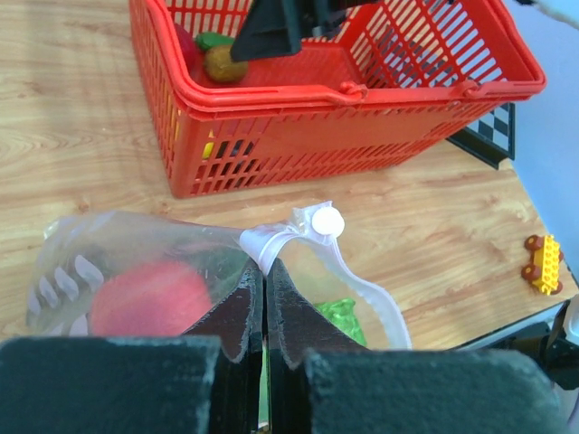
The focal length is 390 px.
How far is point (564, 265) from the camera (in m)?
0.708
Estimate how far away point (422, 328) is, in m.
0.548
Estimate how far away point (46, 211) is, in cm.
43.5
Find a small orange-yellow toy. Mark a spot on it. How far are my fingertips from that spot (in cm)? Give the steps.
Where the fingertips would meet: pixel (265, 266), depth ≈ 14.9 cm
Small orange-yellow toy: pixel (540, 270), depth ≈ 64.2 cm
Forward = object depth − fingertip depth = 64.2 − 14.9 = 49.3 cm
Right of the fingertips ≈ 45.1 cm
Down from the fingertips ≈ 6.6 cm
Total distance = √(forward² + right² + down²) = √(49.3² + 45.1² + 6.6²) = 67.1 cm
